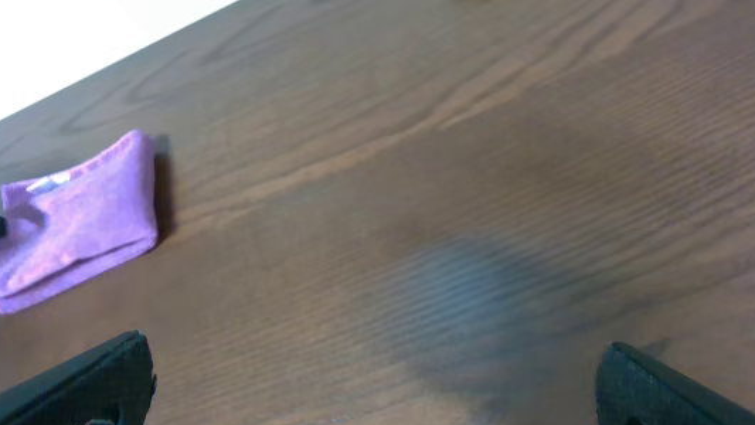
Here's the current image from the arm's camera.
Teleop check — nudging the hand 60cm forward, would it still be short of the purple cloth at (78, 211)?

No.

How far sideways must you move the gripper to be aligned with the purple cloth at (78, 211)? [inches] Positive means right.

-9.0

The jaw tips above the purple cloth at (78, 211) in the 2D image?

No.

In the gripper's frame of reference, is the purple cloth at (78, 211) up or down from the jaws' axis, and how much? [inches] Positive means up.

-3.1

